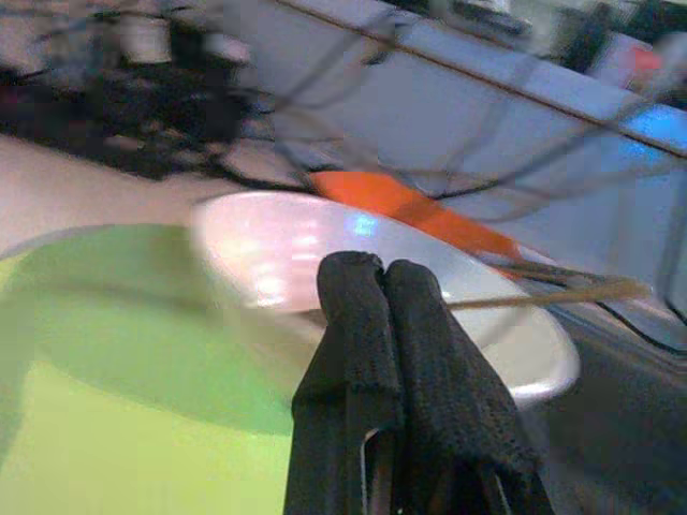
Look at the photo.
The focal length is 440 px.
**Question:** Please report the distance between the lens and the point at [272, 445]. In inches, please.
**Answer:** Maybe 6.7 inches.

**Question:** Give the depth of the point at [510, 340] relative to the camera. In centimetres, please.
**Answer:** Around 18.9 centimetres.

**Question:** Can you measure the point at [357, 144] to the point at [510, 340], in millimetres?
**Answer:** I get 429 millimetres.

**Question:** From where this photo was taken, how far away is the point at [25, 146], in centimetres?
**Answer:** Looks like 33.5 centimetres.

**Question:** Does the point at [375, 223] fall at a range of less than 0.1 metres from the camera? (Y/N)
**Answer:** N.

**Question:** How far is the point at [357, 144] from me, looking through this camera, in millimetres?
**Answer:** Estimated at 569 millimetres.

